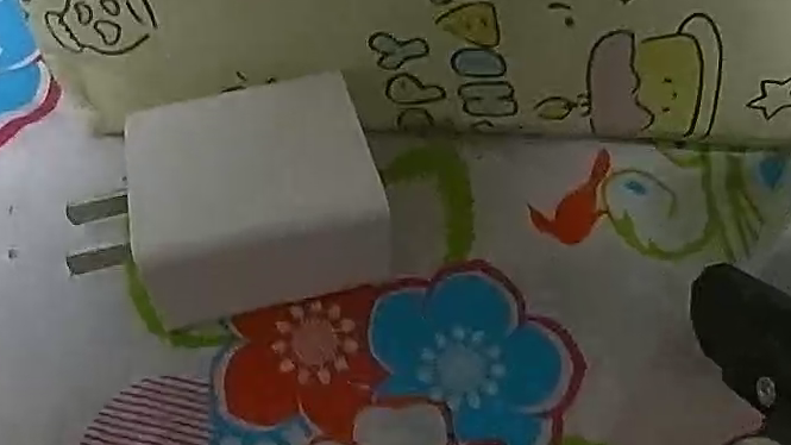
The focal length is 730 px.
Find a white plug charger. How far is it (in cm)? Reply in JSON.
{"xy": [253, 200], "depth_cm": 12.5}
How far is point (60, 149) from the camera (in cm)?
16.3
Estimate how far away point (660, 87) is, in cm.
14.7
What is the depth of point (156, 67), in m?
0.142
